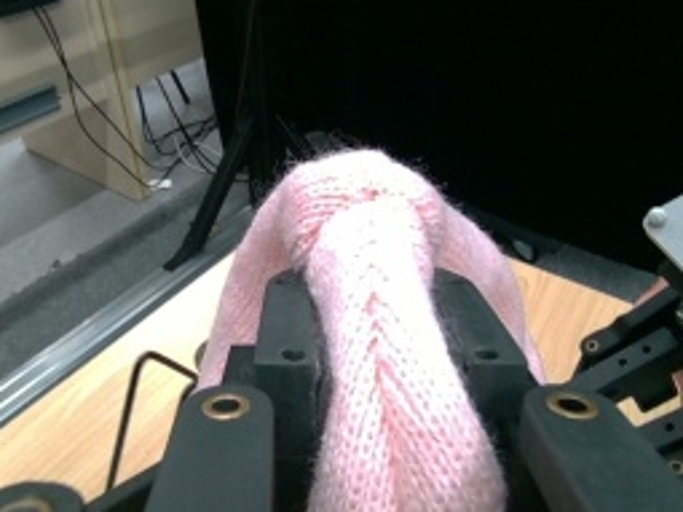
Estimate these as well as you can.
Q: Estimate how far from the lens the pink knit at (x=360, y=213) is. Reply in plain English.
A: Roughly 0.10 m from the viewpoint.
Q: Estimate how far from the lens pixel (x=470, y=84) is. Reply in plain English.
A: Roughly 1.27 m from the viewpoint.
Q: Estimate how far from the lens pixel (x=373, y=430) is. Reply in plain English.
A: Roughly 0.08 m from the viewpoint.
